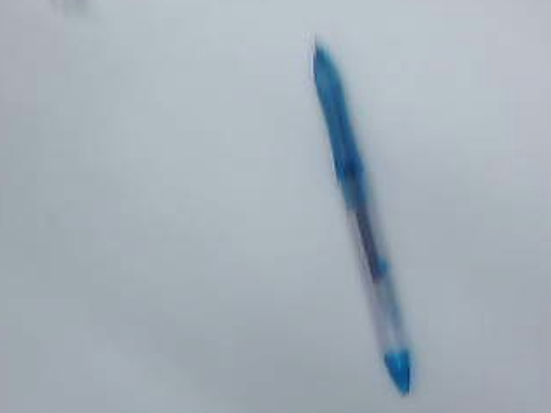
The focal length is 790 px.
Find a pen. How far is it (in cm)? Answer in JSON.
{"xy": [327, 84], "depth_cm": 31.1}
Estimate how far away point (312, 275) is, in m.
0.32
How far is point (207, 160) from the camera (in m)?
0.32
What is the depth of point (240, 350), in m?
0.33
